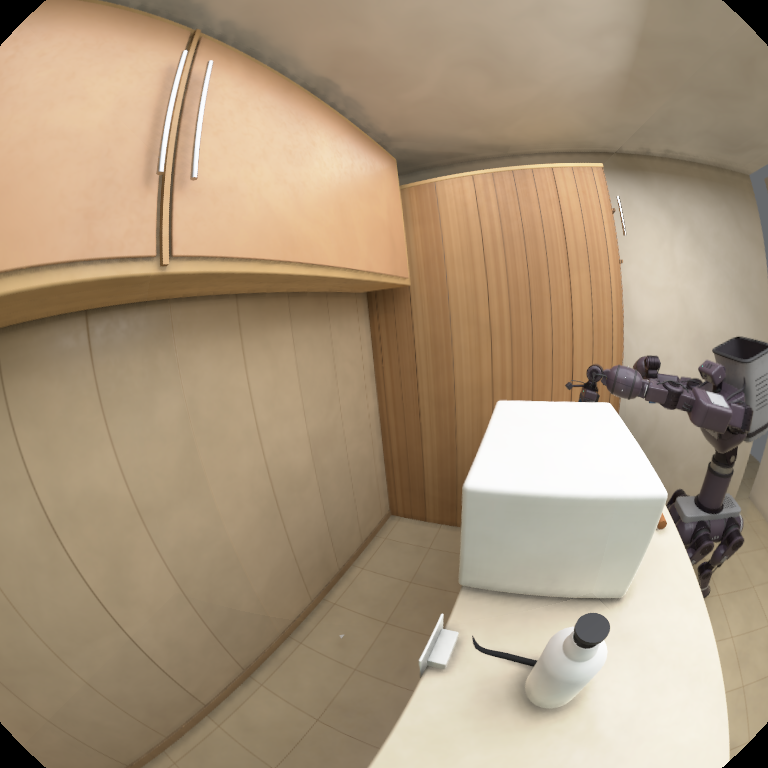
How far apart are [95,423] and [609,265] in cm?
228.7

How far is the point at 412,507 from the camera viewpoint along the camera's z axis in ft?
7.33

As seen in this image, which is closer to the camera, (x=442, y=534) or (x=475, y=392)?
(x=475, y=392)

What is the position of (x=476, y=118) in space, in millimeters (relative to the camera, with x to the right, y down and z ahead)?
(517, -1485, 1219)

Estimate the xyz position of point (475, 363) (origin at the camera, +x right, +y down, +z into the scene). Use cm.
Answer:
(54.2, -12.1, 177.0)

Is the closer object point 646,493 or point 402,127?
point 646,493

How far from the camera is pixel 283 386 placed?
52.82 inches

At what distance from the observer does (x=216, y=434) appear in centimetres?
101.9

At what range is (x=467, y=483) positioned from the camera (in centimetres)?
58.3

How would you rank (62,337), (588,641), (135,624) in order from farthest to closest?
(135,624)
(62,337)
(588,641)

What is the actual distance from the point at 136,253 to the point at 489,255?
5.385 ft

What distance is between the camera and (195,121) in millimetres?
482

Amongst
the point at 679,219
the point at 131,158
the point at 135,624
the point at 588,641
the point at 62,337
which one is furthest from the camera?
the point at 679,219

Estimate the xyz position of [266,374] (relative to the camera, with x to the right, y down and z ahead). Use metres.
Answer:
(-0.500, -0.040, 1.248)

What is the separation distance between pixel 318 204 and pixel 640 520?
1304 millimetres

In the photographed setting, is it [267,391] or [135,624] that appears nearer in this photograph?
[135,624]

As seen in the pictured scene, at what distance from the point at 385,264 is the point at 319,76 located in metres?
1.00

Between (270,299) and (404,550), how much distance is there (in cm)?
178.2

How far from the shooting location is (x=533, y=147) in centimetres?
147.3

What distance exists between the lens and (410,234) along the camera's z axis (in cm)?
174.3

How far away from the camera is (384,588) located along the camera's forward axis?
1.59 meters

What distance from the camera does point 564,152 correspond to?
1.45m

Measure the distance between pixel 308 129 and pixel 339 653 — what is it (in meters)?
2.35
